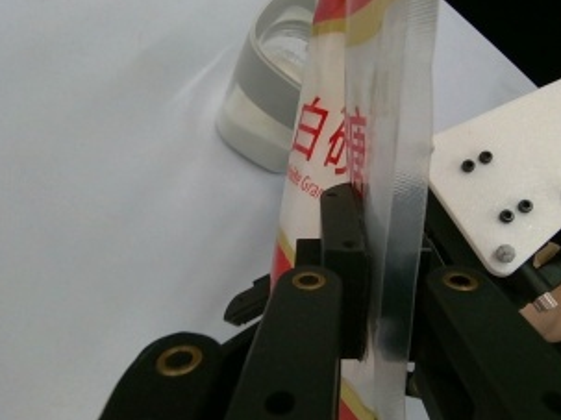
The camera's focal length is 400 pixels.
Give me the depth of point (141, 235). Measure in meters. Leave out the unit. 0.267
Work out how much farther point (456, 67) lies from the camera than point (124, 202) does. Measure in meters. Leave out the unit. 0.152
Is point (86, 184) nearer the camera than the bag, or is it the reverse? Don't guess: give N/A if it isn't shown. bag
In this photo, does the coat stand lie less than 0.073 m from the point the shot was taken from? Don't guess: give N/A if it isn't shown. N/A
